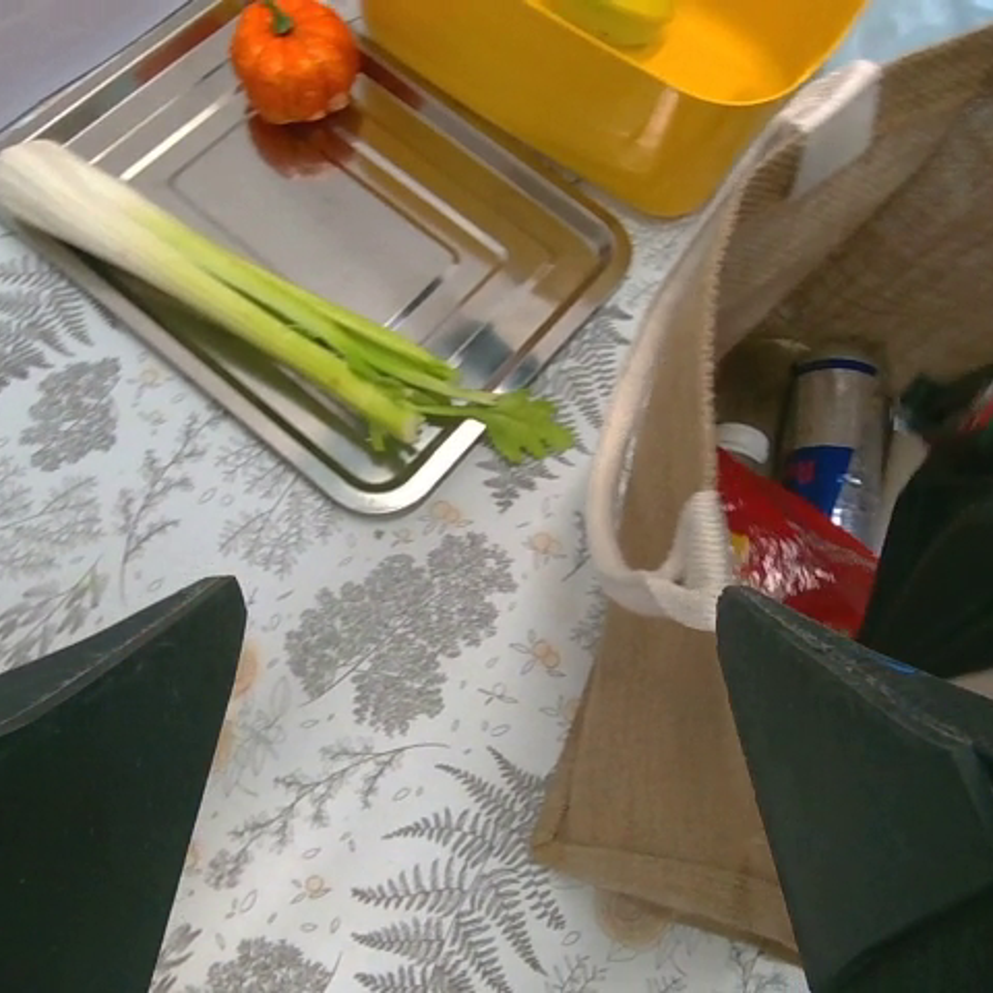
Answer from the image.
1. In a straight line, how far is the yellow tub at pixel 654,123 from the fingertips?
39.4 cm
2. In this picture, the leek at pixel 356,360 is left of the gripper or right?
left
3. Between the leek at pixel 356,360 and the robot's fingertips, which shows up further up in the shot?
the leek at pixel 356,360
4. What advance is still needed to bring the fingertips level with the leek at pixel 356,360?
26.8 cm
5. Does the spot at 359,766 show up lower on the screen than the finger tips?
yes
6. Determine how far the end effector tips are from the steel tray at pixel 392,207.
43.3 cm
